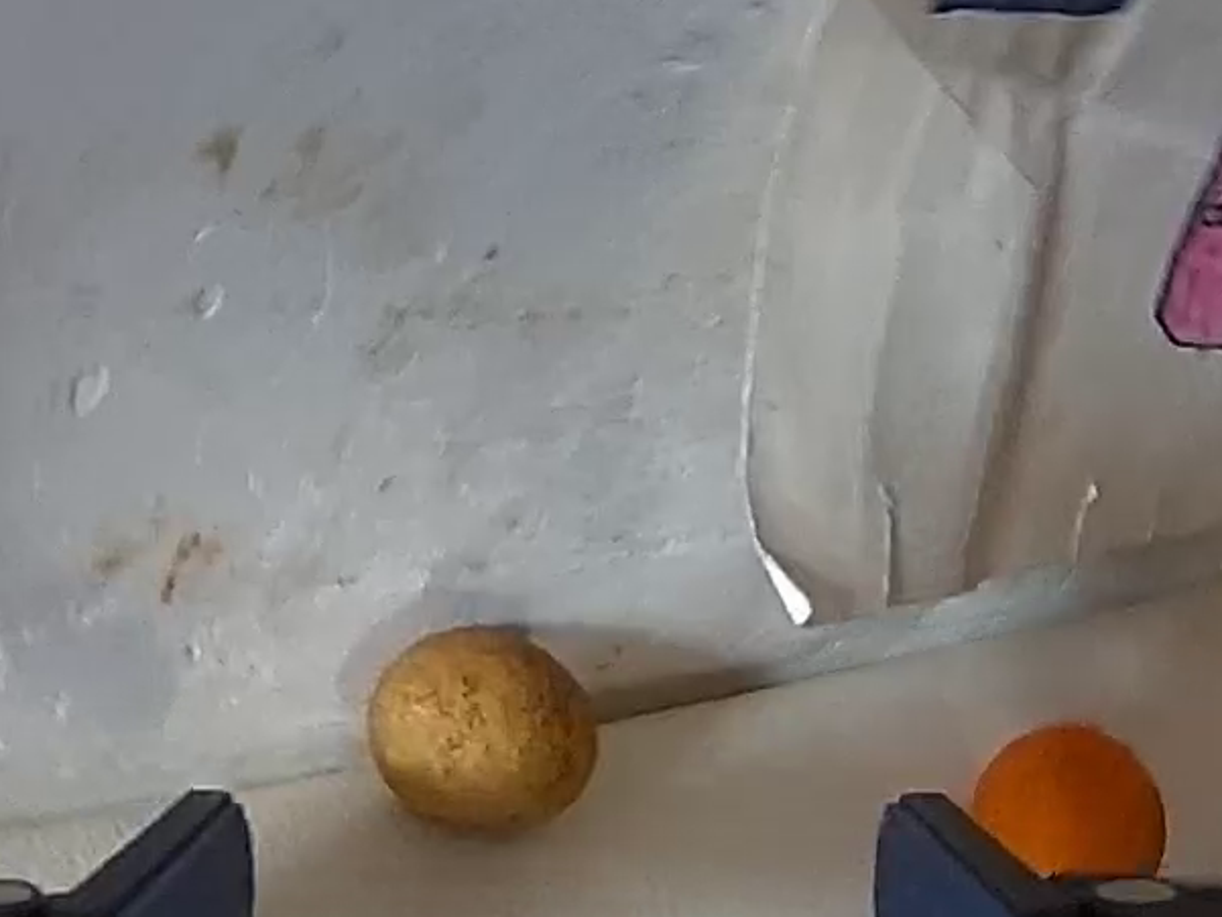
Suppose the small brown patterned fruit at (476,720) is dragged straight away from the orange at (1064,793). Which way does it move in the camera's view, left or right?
left
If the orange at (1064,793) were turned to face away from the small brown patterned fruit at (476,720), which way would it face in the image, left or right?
right
